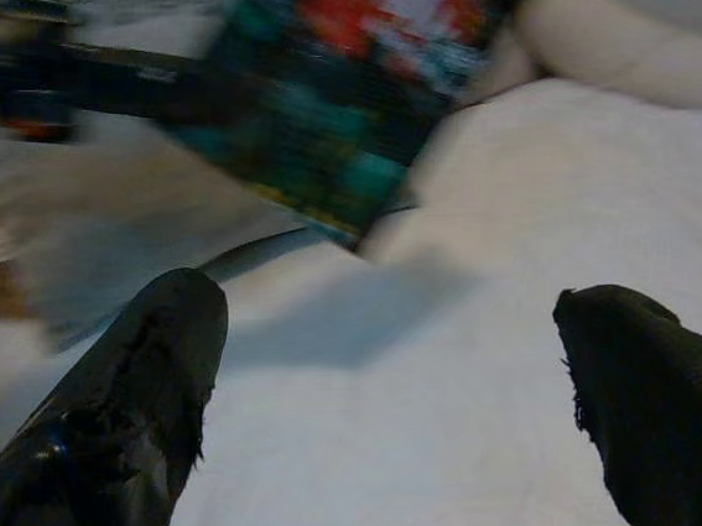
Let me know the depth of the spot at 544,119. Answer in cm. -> About 84.4 cm.
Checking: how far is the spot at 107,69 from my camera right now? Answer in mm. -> About 222 mm.
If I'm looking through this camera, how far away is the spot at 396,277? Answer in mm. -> About 471 mm.
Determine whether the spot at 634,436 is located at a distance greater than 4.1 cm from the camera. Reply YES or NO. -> YES.
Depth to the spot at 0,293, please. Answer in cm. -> About 41.5 cm.
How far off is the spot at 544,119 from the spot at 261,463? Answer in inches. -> About 29.6 in.
